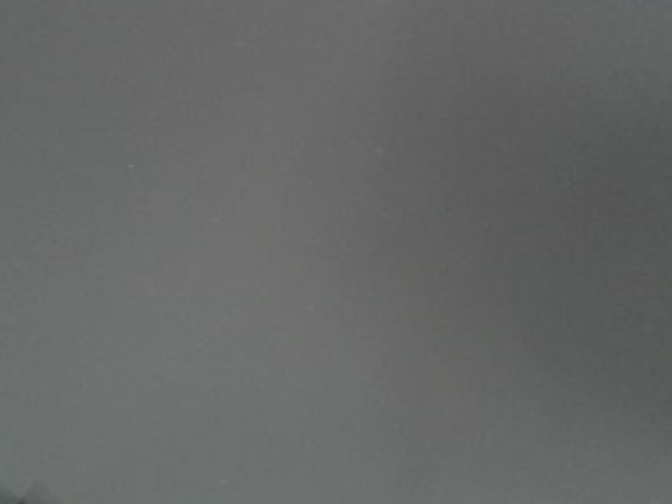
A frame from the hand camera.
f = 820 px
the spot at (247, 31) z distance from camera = 40.2 cm
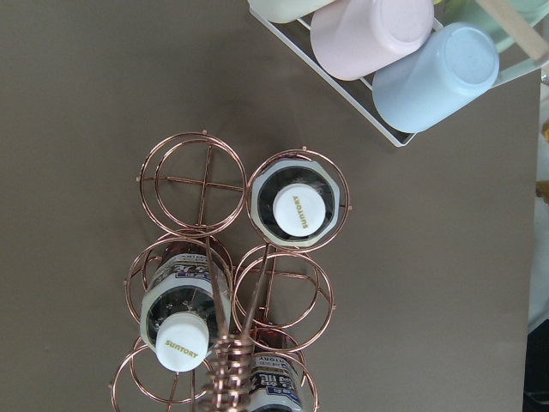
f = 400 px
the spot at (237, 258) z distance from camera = 44.7 cm
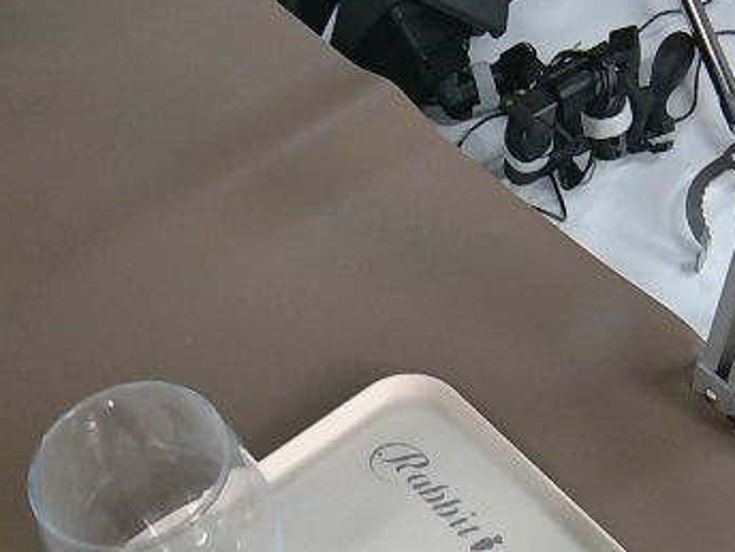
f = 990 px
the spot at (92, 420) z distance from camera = 33.3 cm
